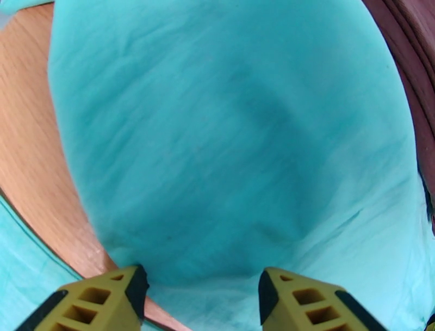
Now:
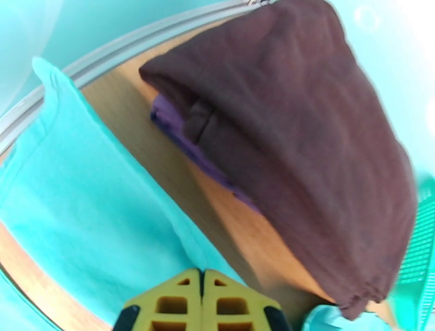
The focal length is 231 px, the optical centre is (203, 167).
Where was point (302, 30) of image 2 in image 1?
out of view
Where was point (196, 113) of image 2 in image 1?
out of view
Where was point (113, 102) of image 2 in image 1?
out of view
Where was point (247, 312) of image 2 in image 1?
on the gripper
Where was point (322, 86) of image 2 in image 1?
out of view
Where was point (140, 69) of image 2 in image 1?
out of view
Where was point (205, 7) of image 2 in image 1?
out of view
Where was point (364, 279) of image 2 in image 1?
out of view
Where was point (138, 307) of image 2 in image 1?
on the gripper
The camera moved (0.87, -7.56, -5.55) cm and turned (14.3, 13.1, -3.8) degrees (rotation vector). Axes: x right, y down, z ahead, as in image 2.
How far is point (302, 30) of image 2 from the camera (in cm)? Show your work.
In image 1: out of view, so can't triangulate
Depth ≈ 19.1 cm
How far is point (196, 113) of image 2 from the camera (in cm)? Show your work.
In image 1: out of view, so can't triangulate
Depth ≈ 14.3 cm
